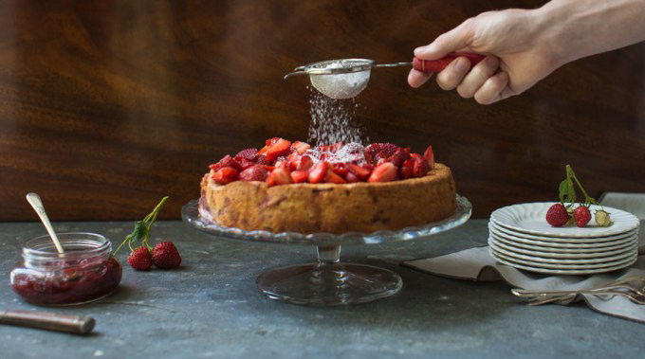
Prompt: What's the range from the camera to the top white plate at (x=542, y=228)?
A) 72 cm
B) 203 cm
C) 120 cm
D) 42 cm
Response: C)

Prompt: Measure how far the fine mesh sieve at (x=360, y=70) and the glass cake stand at (x=329, y=263) are from each other.
A) 20 cm
B) 14 cm
C) 9 cm
Response: A)

Prompt: How far off is the glass cake stand from whoever took this picture?
A) 235 cm
B) 120 cm
Response: B)

Prompt: How far would I have to move to get from the glass jar at (x=66, y=270) to point (x=26, y=296) in a straight line?
A) 3 cm
B) 5 cm
Response: B)

Prompt: How much distance separates the camera from the glass jar at (x=66, y=270)?
A) 110 cm
B) 46 cm
C) 30 cm
D) 71 cm
Response: A)

Prompt: How far is the fine mesh sieve from where the picture was taken?
A) 119 cm
B) 220 cm
Response: A)

Prompt: The cake is how far from the camera?
A) 68 cm
B) 109 cm
Response: B)

